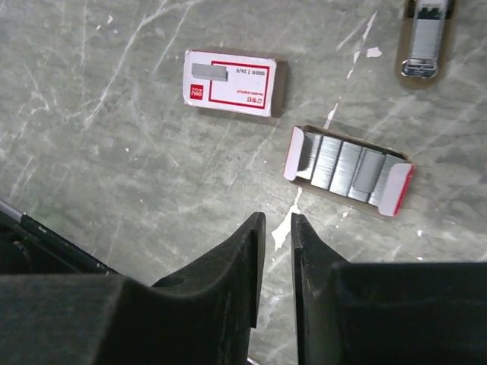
end effector lateral offset to the little red box at 231,83 = Left: 34mm.
camera-to-little red box at 231,83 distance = 219mm.
